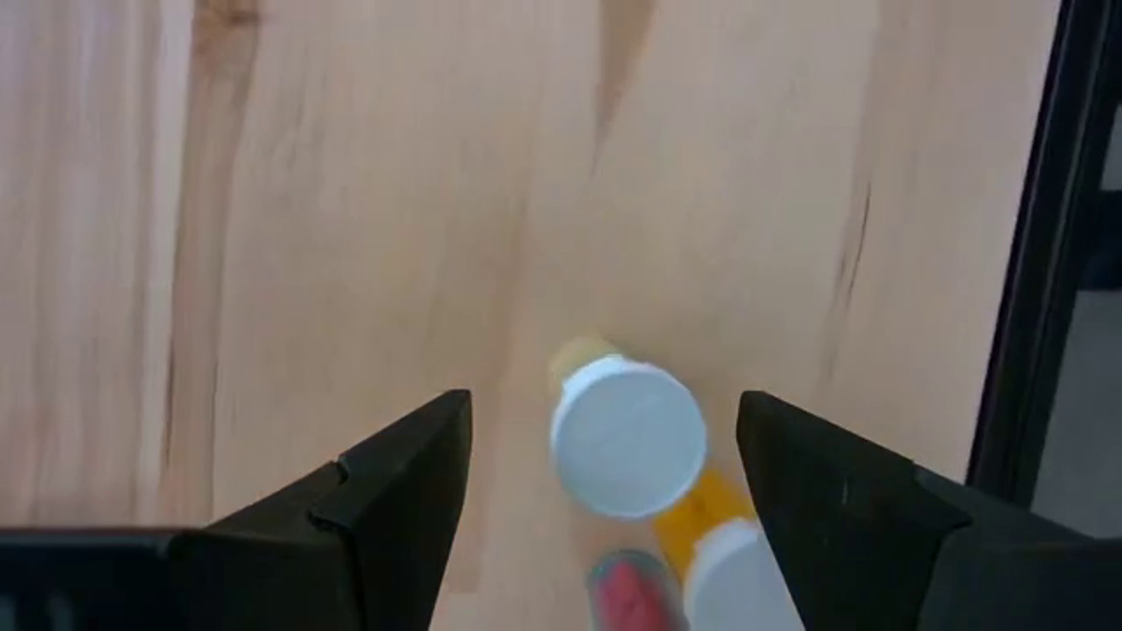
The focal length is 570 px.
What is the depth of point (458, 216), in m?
0.157
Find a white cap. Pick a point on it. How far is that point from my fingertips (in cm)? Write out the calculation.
Where the fingertips would meet: at (617, 419), depth ~ 11.0 cm
White cap: at (628, 447), depth ~ 9.8 cm
Ahead = object depth - fingertip depth = 9.8 - 11.0 = -1.2 cm
Right of the fingertips ~ 0.1 cm
Down from the fingertips ~ 0.3 cm
Straight-line distance = sqrt(ahead**2 + right**2 + down**2) = sqrt((-1.2)**2 + 0.1**2 + 0.3**2) = 1.2 cm
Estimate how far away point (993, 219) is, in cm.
17.0
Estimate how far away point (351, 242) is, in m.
0.155
